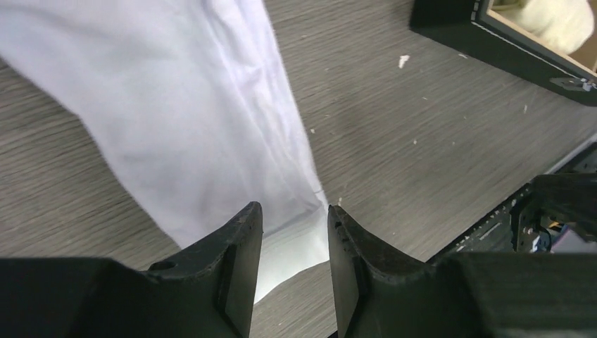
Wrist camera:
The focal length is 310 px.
**how much further does the gripper need to advance to be level with the white cloth at pixel (162, 68)**
3.1 centimetres

**If you want to line up with the white cloth at pixel (162, 68), is it a left or a right move?**
left

